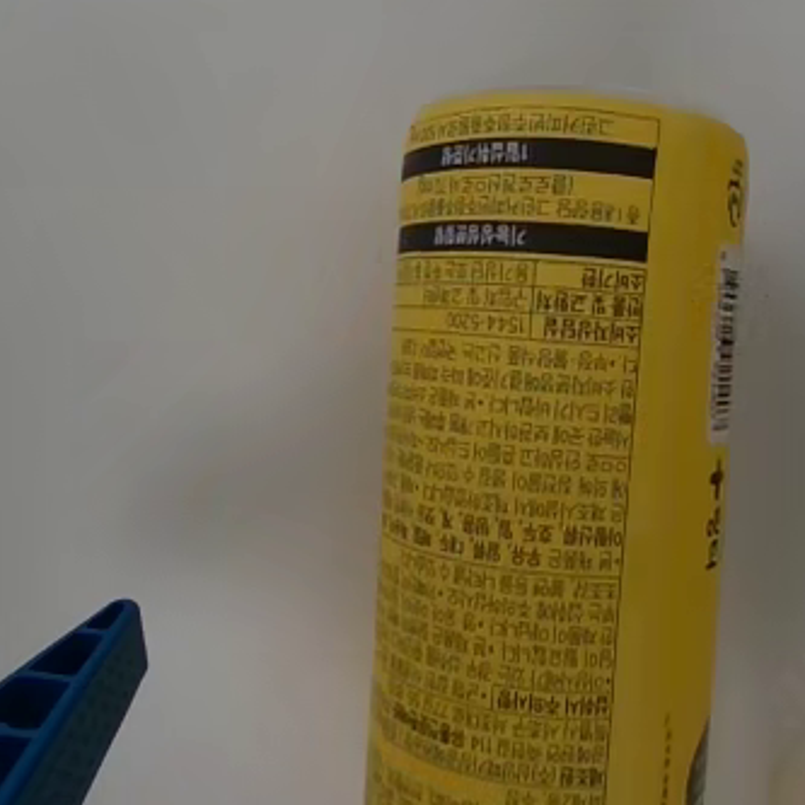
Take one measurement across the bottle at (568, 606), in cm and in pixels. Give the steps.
Physical size ≈ 5.9 cm
Edge pixels: (377, 595), (715, 616)
Size in the image = √((715 - 377)² + (616 - 595)²) = 339 px
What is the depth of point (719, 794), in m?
0.22
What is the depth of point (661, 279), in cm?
15.1
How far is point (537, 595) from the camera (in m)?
0.15
